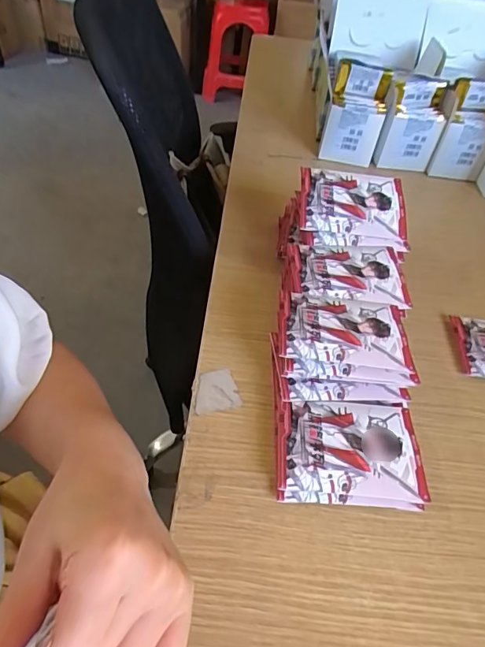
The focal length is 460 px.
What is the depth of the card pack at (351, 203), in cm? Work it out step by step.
Edge pixels: (300, 175), (405, 212)
Real size ≈ 10.6 cm
Apparent size = √((405 - 300)² + (212 - 175)²) = 111 px
Depth = focal length · real size / apparent size = 460 · 10.6 / 111 = 43.9 cm
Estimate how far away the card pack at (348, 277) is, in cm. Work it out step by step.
Edge pixels: (287, 266), (404, 281)
Real size ≈ 10.5 cm
Apparent size = √((404 - 287)² + (281 - 266)²) = 118 px
Depth = focal length · real size / apparent size = 460 · 10.5 / 118 = 40.9 cm
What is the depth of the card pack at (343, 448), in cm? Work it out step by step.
Edge pixels: (277, 450), (422, 464)
Real size ≈ 10.4 cm
Apparent size = √((422 - 277)² + (464 - 450)²) = 146 px
Depth = focal length · real size / apparent size = 460 · 10.4 / 146 = 32.8 cm
